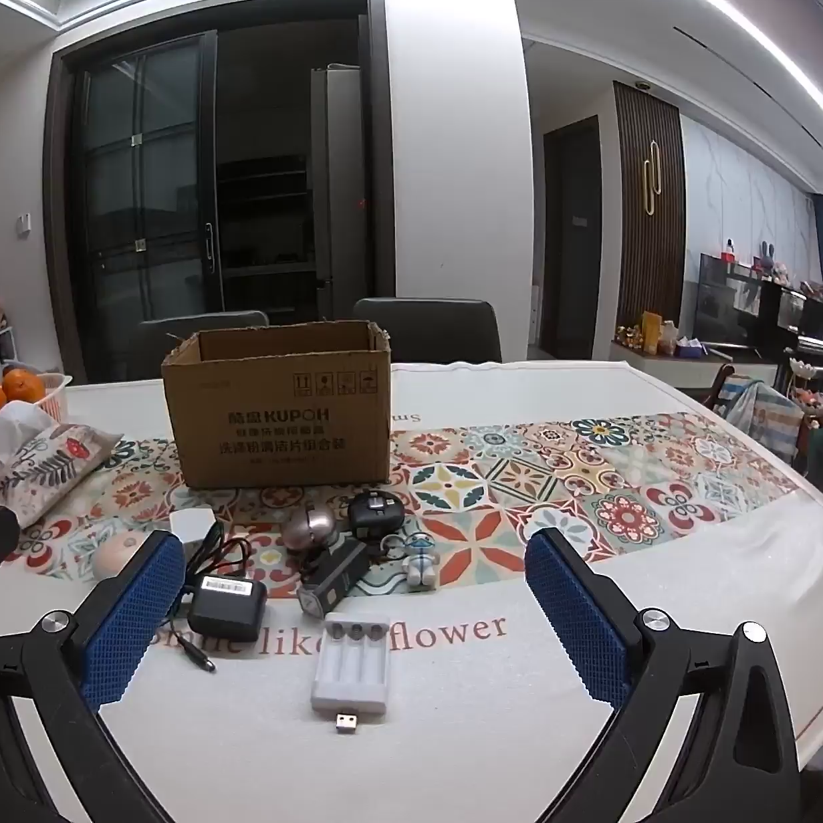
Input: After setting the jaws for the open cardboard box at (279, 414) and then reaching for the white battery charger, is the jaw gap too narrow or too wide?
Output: Too wide
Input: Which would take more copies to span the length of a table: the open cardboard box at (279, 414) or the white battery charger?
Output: The white battery charger
